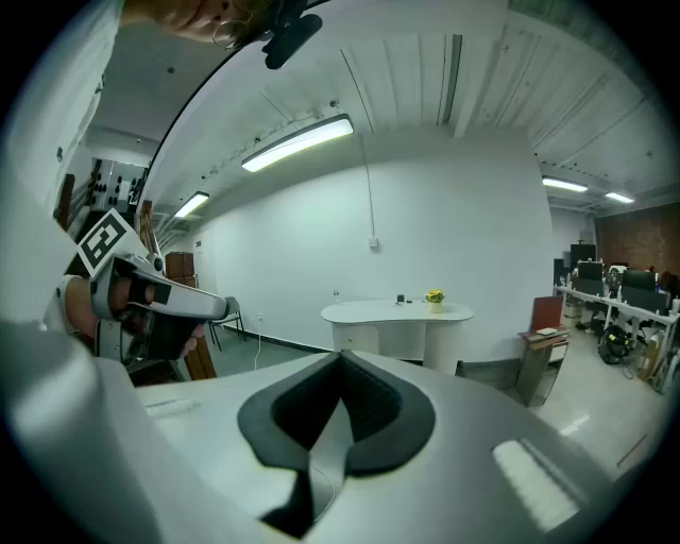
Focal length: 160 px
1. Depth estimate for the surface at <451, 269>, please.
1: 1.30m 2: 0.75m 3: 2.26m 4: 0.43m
1
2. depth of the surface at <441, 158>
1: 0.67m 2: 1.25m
2
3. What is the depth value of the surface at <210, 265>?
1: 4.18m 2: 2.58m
2
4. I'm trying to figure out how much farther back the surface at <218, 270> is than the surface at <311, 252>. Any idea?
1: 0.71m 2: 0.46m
1
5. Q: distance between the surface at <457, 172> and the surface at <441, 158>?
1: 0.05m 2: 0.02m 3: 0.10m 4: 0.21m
4
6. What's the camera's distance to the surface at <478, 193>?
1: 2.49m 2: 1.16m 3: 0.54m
2
